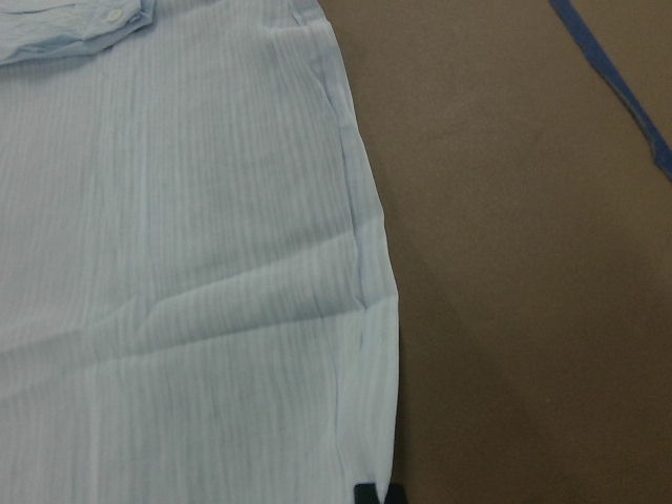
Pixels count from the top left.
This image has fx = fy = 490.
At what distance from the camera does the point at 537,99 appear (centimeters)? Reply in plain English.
Measured from the camera, the point at 537,99 is 24.7cm away.
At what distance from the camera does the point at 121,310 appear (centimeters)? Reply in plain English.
Measured from the camera, the point at 121,310 is 25.3cm away.
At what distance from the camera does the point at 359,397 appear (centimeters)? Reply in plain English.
Measured from the camera, the point at 359,397 is 20.2cm away.
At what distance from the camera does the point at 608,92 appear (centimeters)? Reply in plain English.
Measured from the camera, the point at 608,92 is 23.8cm away.
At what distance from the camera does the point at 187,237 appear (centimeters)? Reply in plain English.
Measured from the camera, the point at 187,237 is 26.4cm away.
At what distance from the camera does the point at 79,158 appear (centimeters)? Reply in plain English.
Measured from the camera, the point at 79,158 is 31.3cm away.
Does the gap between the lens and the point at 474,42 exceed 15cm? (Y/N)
Y.
